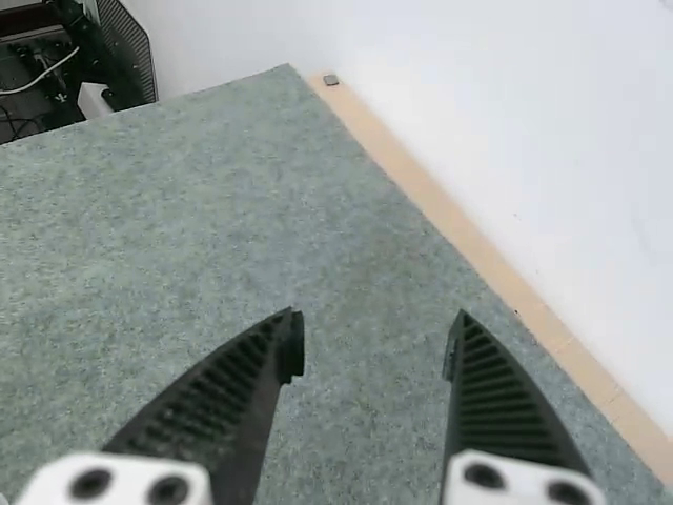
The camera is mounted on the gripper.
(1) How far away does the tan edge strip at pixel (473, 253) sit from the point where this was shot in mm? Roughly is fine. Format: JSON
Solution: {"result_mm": 413}
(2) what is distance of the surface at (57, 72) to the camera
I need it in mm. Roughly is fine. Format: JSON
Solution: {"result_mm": 1264}
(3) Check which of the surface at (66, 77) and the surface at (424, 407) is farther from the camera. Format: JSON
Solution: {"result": "surface at (66, 77)"}
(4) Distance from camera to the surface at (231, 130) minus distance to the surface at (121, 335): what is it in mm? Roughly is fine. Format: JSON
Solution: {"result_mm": 100}
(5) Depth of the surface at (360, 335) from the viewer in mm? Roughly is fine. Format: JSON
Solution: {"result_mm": 351}
